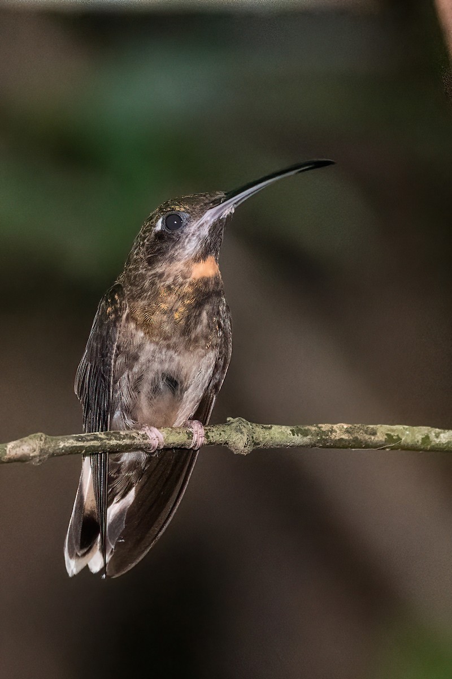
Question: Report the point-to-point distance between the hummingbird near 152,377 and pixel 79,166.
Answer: 2.0 in

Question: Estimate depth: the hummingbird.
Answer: 8.9 in

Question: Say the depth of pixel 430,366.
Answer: 9.6 in

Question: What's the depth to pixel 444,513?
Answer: 9.6 in

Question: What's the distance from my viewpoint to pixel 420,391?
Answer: 9.6 in

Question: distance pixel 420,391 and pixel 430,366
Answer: 0.3 in

